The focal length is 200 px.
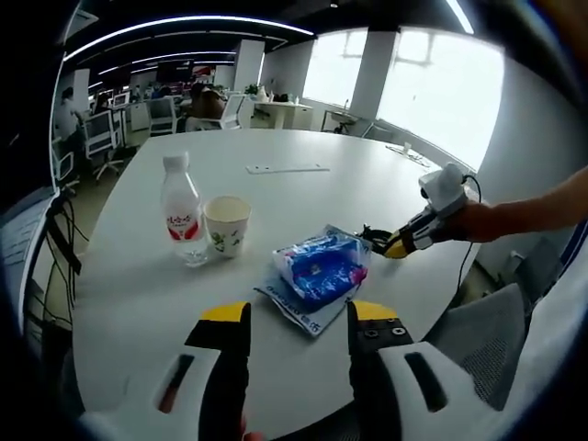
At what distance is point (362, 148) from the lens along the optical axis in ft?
3.715

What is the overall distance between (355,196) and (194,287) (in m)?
0.478

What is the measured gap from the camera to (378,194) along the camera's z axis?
0.605 m

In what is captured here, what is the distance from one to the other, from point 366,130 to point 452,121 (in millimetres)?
1480

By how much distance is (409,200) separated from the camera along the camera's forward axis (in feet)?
2.074

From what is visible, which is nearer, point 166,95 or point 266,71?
point 166,95

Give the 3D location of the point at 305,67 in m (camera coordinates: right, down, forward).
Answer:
(0.144, -3.851, 3.842)

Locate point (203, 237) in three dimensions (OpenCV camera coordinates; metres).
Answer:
(-0.138, 0.026, 0.253)

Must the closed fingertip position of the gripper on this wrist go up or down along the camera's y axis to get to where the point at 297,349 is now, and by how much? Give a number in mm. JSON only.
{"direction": "down", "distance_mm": 112}

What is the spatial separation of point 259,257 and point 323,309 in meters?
0.135

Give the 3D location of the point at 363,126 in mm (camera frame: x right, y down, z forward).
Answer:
(608, -888, 1643)

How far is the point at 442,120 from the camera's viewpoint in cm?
181.7

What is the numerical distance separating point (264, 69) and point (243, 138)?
608.7 centimetres

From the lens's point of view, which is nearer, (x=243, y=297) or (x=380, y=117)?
(x=243, y=297)

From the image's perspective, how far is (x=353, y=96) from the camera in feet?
9.291

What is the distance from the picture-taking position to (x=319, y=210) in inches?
18.10

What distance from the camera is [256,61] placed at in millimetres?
4324

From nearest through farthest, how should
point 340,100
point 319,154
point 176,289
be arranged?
point 176,289 < point 319,154 < point 340,100

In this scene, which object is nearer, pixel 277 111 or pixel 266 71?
pixel 277 111

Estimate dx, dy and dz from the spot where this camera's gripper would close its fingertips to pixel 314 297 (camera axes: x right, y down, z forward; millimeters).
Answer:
(22, 52, 118)

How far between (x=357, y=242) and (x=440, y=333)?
239mm

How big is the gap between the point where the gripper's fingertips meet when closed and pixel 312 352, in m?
0.142

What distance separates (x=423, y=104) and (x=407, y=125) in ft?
1.432

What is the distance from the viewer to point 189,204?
20.9 cm

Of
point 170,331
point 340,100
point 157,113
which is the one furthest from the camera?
point 340,100

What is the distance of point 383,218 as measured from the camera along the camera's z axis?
49.2 cm

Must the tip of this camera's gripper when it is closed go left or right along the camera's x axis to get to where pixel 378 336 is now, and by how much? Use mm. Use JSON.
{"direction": "right", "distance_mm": 38}
